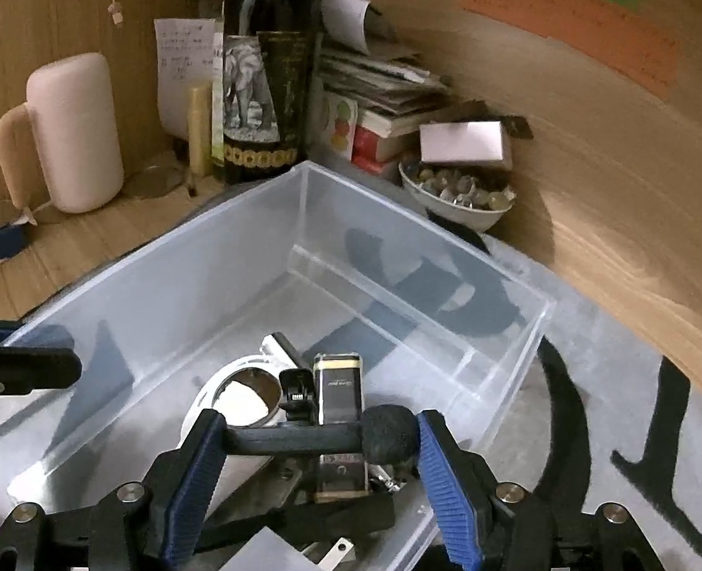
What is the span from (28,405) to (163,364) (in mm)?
92

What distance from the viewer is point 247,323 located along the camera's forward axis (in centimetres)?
22.4

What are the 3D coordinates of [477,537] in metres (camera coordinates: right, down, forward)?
(0.027, 0.050, 0.062)

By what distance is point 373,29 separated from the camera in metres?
0.32

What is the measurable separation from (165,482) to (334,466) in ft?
0.29

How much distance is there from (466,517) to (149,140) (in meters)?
0.47

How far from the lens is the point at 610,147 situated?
27.1 centimetres

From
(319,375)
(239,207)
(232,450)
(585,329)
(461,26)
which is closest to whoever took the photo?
(232,450)

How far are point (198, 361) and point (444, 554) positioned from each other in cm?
16.6

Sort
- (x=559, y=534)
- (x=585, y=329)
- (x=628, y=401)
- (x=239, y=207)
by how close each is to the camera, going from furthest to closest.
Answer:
(x=585, y=329) → (x=628, y=401) → (x=239, y=207) → (x=559, y=534)

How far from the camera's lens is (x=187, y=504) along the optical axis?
7.1cm

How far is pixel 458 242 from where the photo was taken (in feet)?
0.62

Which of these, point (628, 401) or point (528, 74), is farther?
point (528, 74)

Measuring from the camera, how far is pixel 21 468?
0.13 metres

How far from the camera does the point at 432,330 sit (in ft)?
0.76

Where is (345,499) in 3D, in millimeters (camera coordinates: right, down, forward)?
(-1, 84, 134)

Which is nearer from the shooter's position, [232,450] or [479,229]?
[232,450]

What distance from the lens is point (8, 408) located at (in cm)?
14.6

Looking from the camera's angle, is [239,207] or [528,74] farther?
[528,74]

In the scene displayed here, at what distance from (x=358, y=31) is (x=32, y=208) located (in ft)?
1.18

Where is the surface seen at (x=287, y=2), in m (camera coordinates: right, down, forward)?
(-0.039, -0.204, 0.215)

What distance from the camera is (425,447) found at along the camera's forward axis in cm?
10.5

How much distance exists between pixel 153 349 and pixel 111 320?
3.8 centimetres
